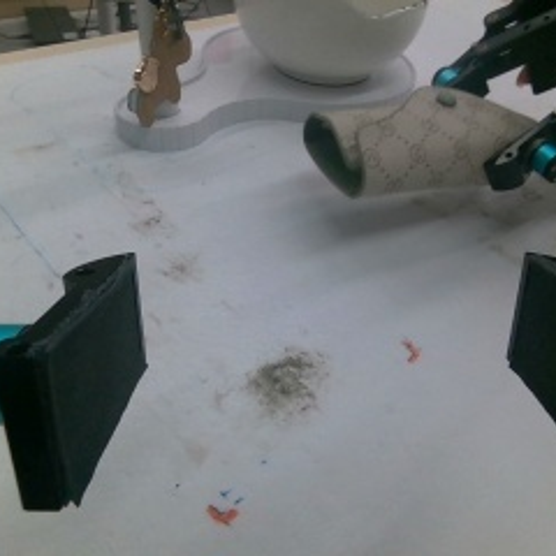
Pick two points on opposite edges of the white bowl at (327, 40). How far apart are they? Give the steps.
Real size ≈ 10.6 cm
Opposite edges: (253, 42), (408, 42)
Apparent size = 408 − 253 = 155 px
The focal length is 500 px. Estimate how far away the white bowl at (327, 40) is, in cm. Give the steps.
Distance from the camera = focal length × real size ÷ apparent size = 500 × 10.6 ÷ 155 = 34.2 cm
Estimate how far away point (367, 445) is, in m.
0.175
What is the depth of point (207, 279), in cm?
22.8
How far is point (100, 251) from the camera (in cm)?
23.5
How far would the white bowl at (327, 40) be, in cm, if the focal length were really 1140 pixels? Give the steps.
Distance from the camera = focal length × real size ÷ apparent size = 1140 × 10.6 ÷ 155 = 78.0 cm
